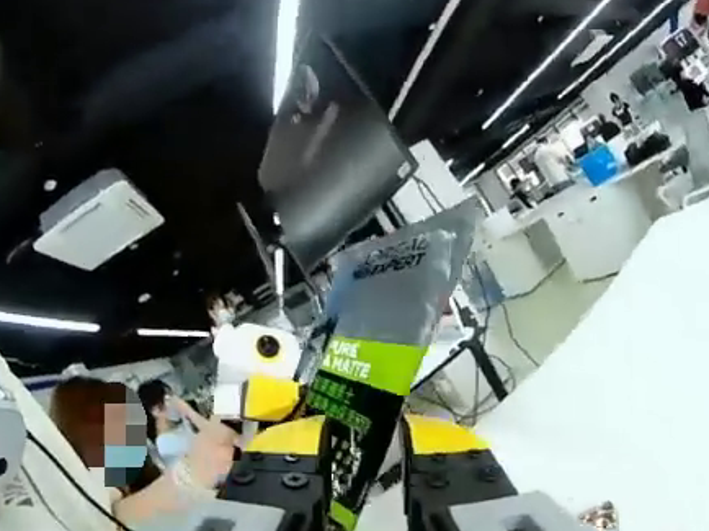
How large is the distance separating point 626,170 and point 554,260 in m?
1.655

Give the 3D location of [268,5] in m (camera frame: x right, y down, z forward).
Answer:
(-0.539, -1.584, 1.630)

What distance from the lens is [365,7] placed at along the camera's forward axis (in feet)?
6.705

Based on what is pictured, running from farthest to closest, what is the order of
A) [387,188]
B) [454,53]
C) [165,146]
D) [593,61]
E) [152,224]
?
[593,61], [454,53], [152,224], [165,146], [387,188]

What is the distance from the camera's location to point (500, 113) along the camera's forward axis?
4827mm

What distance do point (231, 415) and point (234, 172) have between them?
3.256 metres

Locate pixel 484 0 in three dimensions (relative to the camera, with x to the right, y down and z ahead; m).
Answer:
(1.173, -2.453, 2.335)

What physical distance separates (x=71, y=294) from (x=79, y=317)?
0.612m

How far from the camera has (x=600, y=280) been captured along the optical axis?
7.584 ft

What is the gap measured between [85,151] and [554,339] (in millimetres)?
3520

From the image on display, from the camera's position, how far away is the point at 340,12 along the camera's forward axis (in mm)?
2012

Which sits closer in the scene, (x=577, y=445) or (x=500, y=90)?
(x=577, y=445)

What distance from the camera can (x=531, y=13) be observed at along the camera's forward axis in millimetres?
2658

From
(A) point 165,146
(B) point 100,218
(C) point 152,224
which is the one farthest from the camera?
(C) point 152,224

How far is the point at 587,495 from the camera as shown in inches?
9.30

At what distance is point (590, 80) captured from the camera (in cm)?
423.2

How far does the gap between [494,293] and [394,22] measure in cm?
297.4

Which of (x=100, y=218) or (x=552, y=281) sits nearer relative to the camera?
(x=100, y=218)

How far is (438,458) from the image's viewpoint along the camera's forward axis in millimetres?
81

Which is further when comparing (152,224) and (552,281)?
(552,281)

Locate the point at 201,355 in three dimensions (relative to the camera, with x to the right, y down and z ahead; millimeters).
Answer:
(-2647, 1546, 5438)

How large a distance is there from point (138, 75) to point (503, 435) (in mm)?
2427

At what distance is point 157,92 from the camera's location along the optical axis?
5.936ft
